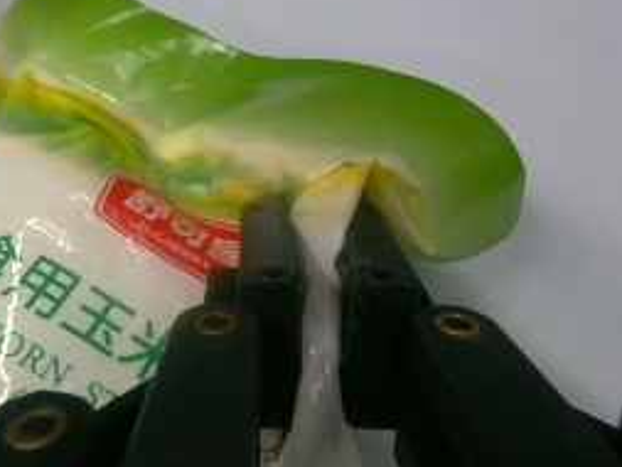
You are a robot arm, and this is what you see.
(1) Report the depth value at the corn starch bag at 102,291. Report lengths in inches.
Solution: 3.5 in.
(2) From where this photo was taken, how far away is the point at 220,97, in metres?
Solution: 0.129 m.
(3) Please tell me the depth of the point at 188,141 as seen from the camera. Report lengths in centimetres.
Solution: 11.5 cm.
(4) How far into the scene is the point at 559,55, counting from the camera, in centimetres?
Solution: 18.6 cm.
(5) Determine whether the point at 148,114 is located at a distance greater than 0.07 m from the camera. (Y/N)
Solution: Y.
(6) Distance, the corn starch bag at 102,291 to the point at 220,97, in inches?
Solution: 2.4 in.
